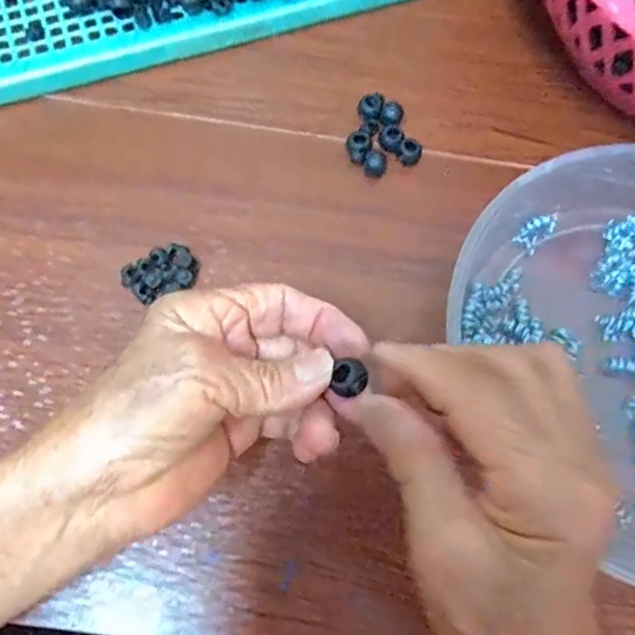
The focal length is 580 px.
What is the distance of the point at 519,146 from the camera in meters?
0.362

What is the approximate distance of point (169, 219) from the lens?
1.121 feet

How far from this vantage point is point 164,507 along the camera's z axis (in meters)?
0.211

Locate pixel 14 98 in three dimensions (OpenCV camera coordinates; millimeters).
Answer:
(-184, -133, 349)

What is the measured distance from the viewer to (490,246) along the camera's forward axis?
33.0cm

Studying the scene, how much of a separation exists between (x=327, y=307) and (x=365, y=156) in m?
0.146

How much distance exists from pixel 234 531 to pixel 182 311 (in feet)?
0.437

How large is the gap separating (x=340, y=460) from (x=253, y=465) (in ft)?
0.149

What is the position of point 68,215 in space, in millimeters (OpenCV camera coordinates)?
(-146, -60, 338)

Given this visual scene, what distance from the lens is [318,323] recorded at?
23.9cm

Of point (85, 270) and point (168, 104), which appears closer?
point (85, 270)

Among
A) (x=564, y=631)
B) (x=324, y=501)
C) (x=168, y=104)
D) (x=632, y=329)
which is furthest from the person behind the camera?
(x=168, y=104)

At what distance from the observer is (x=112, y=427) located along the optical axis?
189mm

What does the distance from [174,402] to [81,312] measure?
5.95 inches

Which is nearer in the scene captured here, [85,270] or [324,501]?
[324,501]

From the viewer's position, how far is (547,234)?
0.346 meters

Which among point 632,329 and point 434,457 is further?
point 632,329

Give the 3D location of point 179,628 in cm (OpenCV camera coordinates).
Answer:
(-6.7, 15.1, 28.0)

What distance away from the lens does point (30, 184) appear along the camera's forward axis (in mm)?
341

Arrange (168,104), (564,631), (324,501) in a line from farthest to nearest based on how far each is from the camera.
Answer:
(168,104)
(324,501)
(564,631)

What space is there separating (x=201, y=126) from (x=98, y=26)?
0.309 ft

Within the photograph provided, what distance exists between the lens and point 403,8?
404 millimetres

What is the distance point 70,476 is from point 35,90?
0.883 feet
